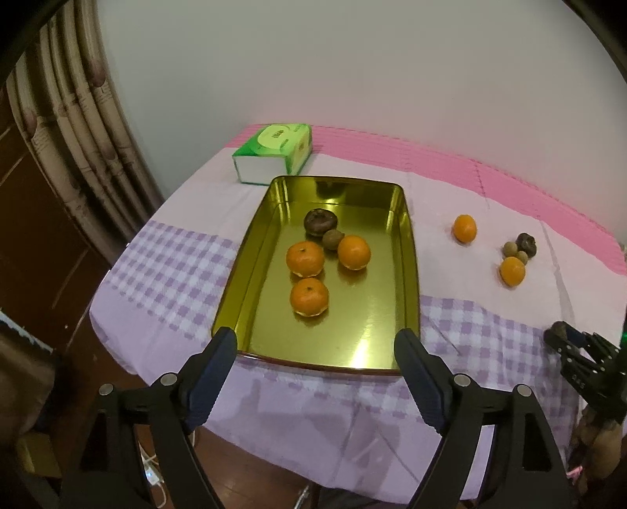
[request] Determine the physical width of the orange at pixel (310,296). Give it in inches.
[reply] approximately 1.5 inches
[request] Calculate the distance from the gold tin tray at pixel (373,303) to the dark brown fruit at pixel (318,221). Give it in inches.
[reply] approximately 4.7 inches
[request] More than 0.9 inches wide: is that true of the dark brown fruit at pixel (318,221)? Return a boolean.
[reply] true
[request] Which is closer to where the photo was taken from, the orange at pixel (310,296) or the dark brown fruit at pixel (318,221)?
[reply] the orange
